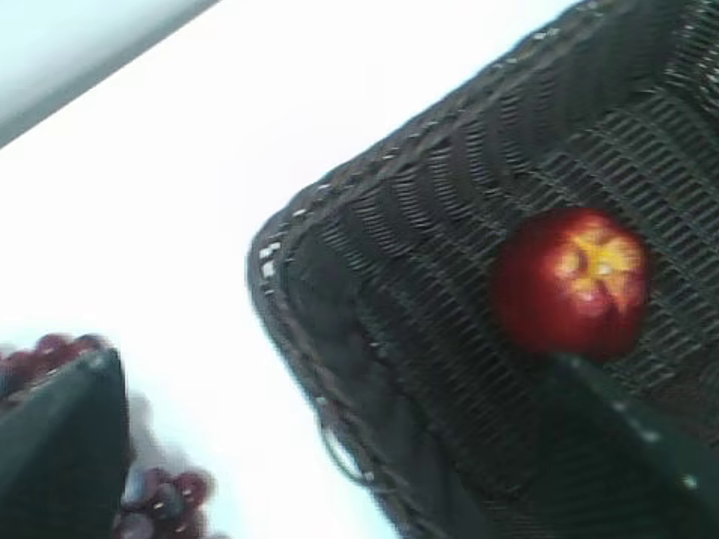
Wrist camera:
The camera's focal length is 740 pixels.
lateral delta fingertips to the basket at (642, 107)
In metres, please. Roughly 0.163 m to the right.
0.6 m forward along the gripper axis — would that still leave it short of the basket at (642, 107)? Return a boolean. False
